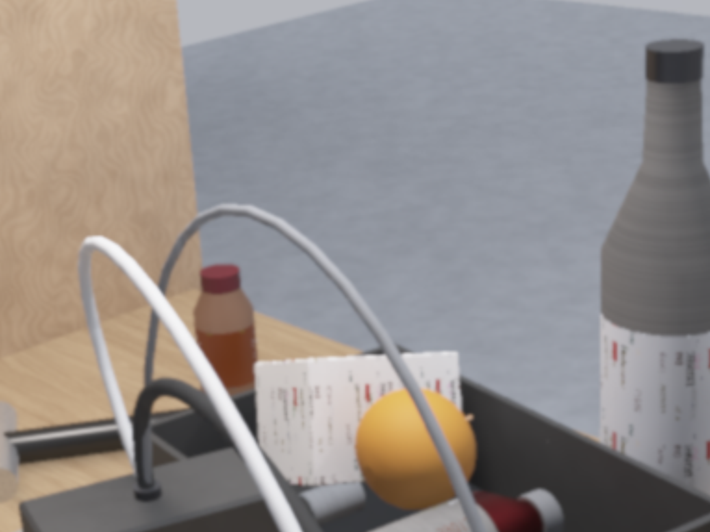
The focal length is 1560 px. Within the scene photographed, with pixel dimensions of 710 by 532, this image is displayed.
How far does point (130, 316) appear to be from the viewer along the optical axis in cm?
134.8

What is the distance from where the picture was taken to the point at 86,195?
129.8 centimetres

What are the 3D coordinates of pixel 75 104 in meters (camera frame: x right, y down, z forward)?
(-0.229, -0.133, 1.272)

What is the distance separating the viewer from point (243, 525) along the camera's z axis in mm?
706

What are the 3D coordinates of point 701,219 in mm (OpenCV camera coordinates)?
(184, -25, 856)

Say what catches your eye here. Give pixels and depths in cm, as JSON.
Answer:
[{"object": "cylinder", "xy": [334, 501], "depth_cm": 97.6}, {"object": "bottle", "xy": [673, 293], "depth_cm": 85.6}]

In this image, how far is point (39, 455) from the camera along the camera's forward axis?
1078 mm

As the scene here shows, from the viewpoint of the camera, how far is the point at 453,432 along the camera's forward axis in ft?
2.91

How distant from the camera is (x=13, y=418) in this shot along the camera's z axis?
3.665 feet

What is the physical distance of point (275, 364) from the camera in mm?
951

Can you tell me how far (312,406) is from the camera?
0.92 metres
